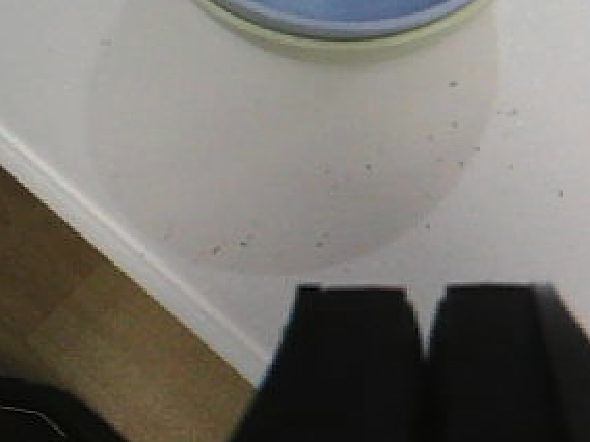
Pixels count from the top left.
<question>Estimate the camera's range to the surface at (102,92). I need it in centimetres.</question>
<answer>about 35.8 cm</answer>
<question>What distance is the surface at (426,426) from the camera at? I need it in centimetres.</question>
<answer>about 9.6 cm</answer>
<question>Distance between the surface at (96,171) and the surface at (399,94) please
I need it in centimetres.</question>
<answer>about 10.5 cm</answer>
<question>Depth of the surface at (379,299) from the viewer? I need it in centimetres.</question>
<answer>about 11.1 cm</answer>
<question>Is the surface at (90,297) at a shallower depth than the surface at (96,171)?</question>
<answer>nope</answer>
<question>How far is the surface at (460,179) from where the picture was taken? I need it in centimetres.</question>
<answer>about 34.2 cm</answer>
